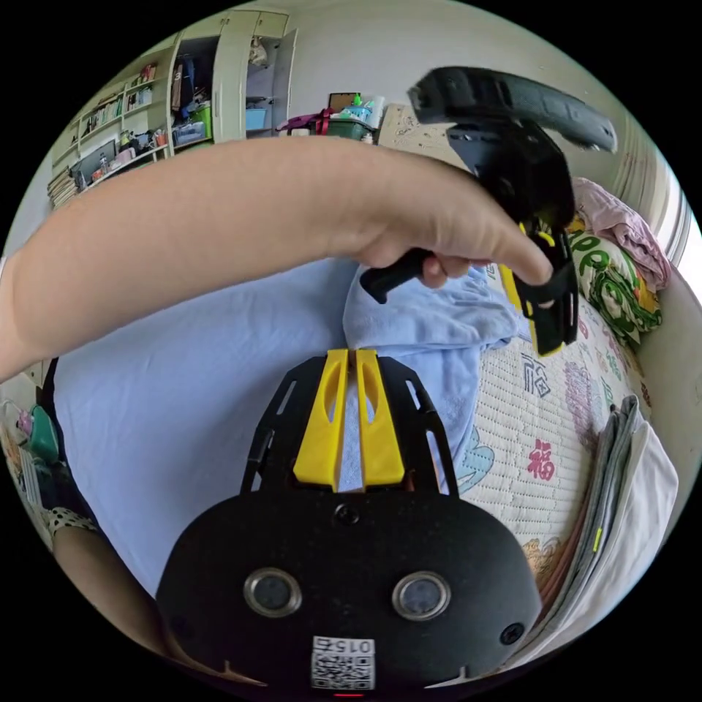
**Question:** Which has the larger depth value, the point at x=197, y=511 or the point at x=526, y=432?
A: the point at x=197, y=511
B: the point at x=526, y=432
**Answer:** B: the point at x=526, y=432

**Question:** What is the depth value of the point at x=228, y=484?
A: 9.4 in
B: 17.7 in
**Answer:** A: 9.4 in

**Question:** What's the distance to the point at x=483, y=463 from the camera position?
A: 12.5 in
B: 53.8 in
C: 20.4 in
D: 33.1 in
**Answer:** A: 12.5 in

